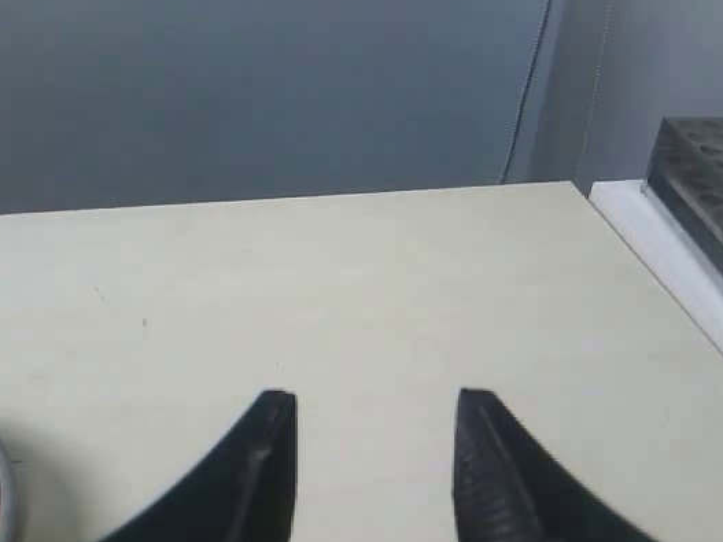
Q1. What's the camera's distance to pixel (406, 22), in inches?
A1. 34.7in or so.

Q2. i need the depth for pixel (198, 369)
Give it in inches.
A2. About 19.8in from the camera.

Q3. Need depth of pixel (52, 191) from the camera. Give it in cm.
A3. It's roughly 89.3cm from the lens.

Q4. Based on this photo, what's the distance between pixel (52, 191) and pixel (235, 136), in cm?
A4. 24.3cm

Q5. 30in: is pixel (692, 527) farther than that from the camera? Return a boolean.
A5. False

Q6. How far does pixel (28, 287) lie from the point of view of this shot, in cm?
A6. I'd estimate 57.3cm.

